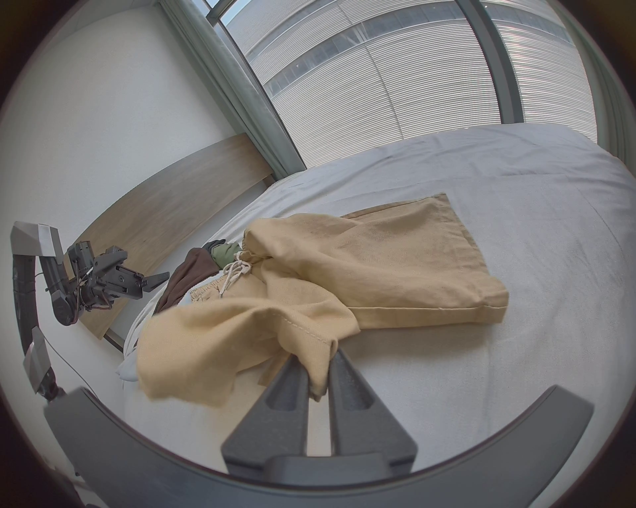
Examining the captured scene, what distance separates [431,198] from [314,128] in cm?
108.6

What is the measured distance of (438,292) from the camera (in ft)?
0.390

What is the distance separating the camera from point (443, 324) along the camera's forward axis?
4.44 inches

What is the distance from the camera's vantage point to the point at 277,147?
1.072 metres

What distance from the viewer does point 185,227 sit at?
0.769 meters

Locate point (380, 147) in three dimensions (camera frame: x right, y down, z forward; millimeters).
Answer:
(329, -556, 768)

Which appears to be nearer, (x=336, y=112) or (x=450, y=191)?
(x=450, y=191)

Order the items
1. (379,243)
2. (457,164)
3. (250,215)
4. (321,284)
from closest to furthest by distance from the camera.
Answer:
(321,284)
(379,243)
(457,164)
(250,215)

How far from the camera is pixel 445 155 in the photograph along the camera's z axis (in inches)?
14.45

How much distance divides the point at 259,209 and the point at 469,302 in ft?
2.633

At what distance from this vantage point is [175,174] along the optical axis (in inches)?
28.45

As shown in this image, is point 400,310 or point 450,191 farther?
point 450,191

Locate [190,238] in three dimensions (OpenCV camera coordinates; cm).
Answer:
(-69.0, -8.6, 80.1)

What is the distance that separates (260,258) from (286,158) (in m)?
1.072

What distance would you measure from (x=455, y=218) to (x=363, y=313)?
0.195 metres

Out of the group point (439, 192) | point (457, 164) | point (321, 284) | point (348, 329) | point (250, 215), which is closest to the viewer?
point (348, 329)

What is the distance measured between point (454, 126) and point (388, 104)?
38.9 centimetres

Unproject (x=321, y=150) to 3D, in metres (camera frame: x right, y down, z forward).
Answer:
(0.031, -0.718, 1.072)

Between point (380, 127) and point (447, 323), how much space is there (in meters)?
1.109

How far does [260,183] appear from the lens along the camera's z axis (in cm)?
121.5

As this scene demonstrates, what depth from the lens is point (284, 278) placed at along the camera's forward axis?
0.185m

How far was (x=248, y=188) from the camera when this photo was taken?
109.1cm

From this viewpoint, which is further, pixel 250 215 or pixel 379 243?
pixel 250 215
